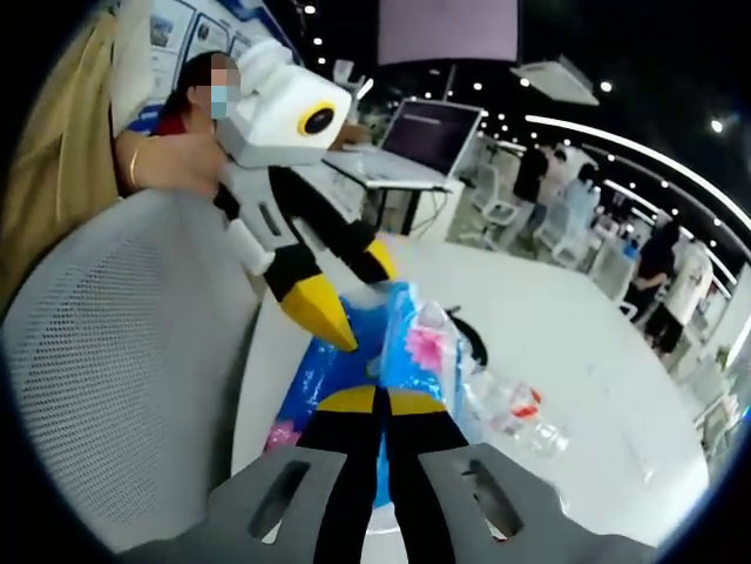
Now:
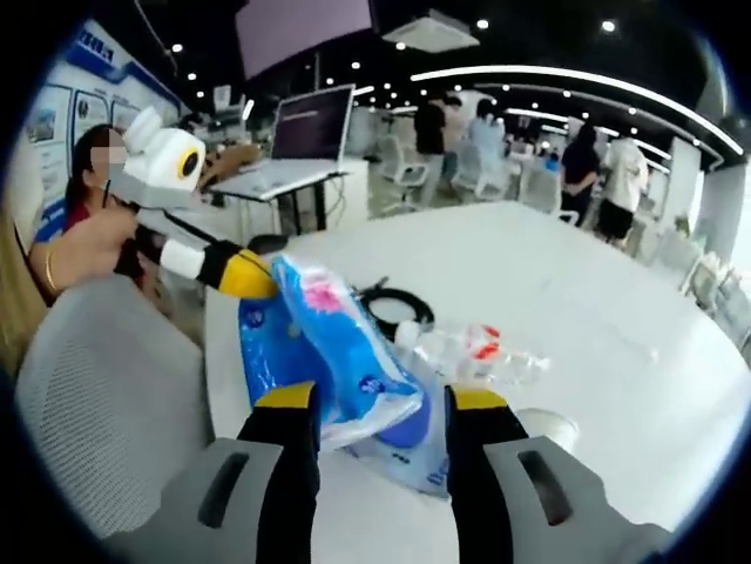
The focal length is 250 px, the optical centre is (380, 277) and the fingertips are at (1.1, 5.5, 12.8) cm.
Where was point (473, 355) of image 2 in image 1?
[513, 411]
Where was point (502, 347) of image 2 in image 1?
[539, 414]
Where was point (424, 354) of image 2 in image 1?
[469, 392]
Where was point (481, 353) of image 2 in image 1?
[520, 412]
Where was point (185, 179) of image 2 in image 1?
[310, 137]
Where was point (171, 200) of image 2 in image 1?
[285, 157]
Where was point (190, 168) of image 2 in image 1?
[319, 126]
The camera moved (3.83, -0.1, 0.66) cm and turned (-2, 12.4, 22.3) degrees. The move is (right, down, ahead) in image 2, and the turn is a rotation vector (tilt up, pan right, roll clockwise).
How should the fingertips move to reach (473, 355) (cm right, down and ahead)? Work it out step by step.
Same point in image 1: (513, 411)
Lens distortion: too large to triangulate
Depth ~ 22.8 cm
Right of the camera ~ 9.3 cm
Down from the camera ~ 7.8 cm
From the fingertips = (right, down, depth) - fingertips = (9.3, 7.8, 22.8) - (1.1, 5.5, 12.8) = (8.2, 2.3, 10.0) cm
Is that point where the fingertips would close? no
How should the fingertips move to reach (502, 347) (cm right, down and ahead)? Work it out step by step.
Same point in image 1: (539, 414)
Lens distortion: too large to triangulate
Depth ~ 22.5 cm
Right of the camera ~ 12.4 cm
Down from the camera ~ 7.1 cm
From the fingertips = (right, down, depth) - fingertips = (12.4, 7.1, 22.5) - (1.1, 5.5, 12.8) = (11.3, 1.6, 9.7) cm
Is that point where the fingertips would close? no
